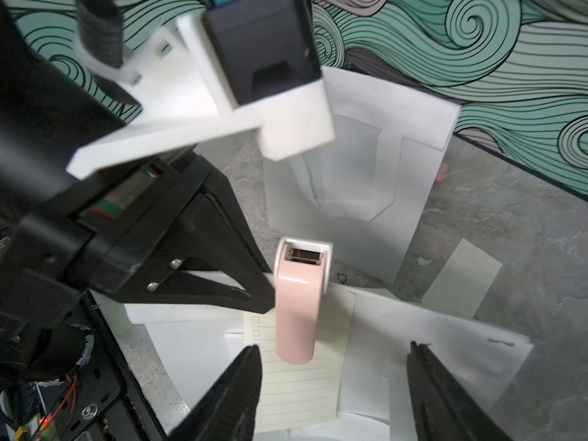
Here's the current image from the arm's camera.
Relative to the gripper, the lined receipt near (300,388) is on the left.
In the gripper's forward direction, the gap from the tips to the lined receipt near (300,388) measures 5 cm.
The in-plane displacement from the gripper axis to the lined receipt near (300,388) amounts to 2 cm to the left and 10 cm down.
